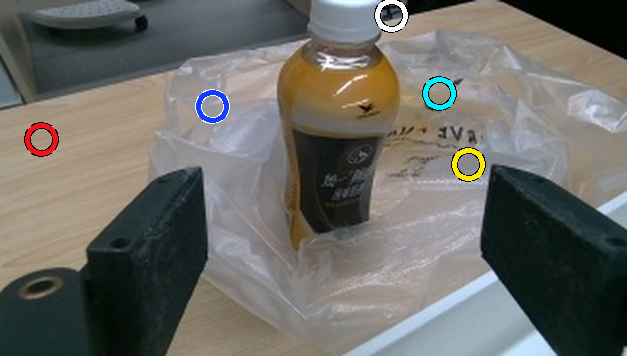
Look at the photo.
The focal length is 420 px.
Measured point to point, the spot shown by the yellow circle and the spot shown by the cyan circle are 5.2 in apart.
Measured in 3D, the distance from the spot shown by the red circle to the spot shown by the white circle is 67.9 in.
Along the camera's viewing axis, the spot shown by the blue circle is 10.0 in out.
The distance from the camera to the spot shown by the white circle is 71.8 in.
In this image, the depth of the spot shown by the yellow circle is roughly 7.8 in.
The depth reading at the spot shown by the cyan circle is 12.4 in.
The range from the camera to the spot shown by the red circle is 13.5 in.
